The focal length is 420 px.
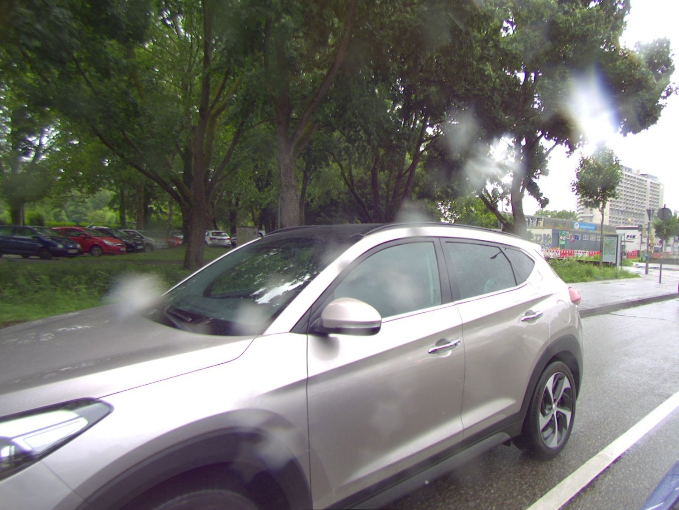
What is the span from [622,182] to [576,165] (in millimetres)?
2278

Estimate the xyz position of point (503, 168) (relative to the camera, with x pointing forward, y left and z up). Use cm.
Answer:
(2089, -831, 418)

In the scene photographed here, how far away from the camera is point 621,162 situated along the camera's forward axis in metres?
21.1

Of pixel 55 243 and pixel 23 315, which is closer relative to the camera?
pixel 23 315

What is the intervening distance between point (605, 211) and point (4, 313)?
78.6 ft

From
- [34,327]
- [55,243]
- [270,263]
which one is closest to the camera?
[270,263]

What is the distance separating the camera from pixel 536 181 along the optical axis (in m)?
18.0

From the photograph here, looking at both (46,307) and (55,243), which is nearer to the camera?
(46,307)

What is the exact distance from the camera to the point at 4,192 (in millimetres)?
35125

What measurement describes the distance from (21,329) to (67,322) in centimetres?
72

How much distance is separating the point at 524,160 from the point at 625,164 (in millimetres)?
9081

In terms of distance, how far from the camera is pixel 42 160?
1464 inches

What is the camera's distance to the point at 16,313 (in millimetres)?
6941

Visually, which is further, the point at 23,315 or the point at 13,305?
the point at 13,305

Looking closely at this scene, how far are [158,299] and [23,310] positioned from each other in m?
5.90

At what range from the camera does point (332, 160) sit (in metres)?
10.6

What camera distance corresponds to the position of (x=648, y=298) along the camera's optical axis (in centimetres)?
1262

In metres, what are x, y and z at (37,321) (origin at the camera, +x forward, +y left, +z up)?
(6.51, 4.53, -0.97)

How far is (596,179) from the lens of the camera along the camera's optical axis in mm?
20600

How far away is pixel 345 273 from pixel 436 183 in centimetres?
1015

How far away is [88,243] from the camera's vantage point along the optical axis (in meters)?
21.2

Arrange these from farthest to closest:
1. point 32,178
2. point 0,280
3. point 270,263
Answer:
point 32,178, point 0,280, point 270,263

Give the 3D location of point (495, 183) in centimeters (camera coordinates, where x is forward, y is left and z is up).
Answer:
(2117, -795, 349)
